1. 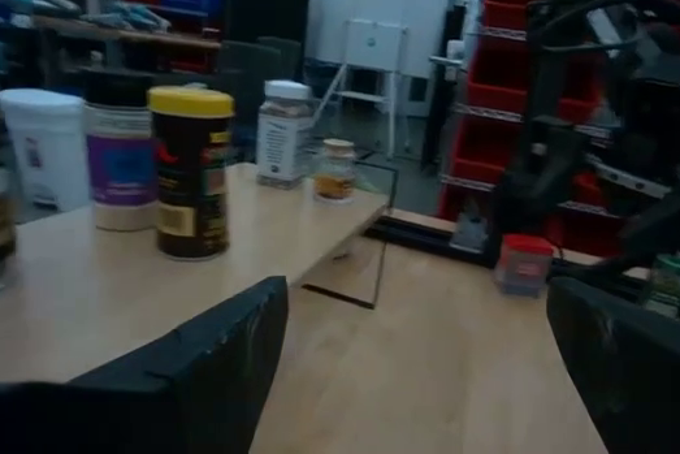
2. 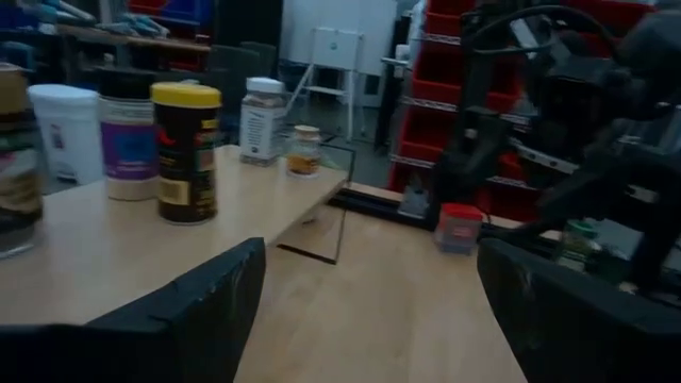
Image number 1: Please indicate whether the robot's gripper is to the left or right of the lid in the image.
right
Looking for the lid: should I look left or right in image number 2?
left
